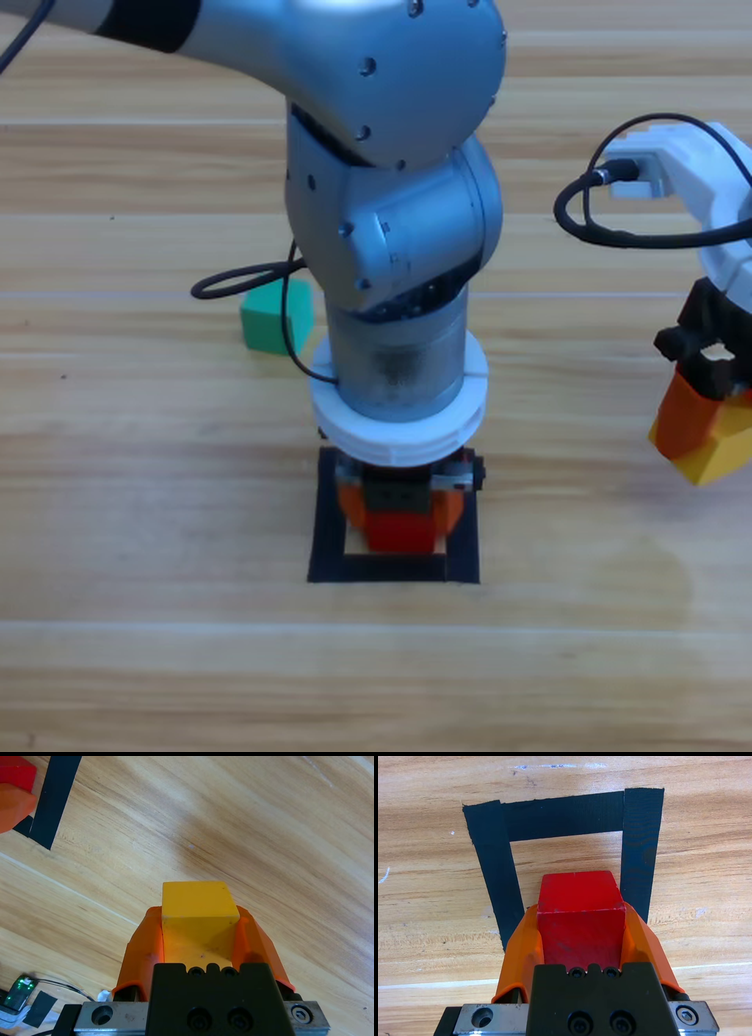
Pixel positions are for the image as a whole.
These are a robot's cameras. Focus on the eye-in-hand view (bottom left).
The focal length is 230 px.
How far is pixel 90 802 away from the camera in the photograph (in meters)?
0.18

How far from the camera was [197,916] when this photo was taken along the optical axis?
4.60 inches

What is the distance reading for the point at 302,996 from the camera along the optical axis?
0.28 meters

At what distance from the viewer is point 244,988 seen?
72 mm

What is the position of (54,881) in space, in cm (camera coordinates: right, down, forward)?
(-12.8, -1.9, 22.0)

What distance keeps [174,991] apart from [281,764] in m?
0.17

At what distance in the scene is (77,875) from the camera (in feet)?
0.71

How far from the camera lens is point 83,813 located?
18.7 cm

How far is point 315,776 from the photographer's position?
0.17 metres

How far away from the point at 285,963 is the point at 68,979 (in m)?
0.26

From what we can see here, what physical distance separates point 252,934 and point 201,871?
10.7 centimetres

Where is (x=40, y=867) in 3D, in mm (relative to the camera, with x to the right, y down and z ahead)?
(-138, -32, 213)

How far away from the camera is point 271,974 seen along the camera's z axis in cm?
7.8

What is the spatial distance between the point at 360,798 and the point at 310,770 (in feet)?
0.15

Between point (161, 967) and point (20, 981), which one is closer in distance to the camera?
point (161, 967)

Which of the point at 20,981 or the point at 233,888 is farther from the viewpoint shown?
the point at 20,981

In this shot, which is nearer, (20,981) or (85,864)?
(85,864)
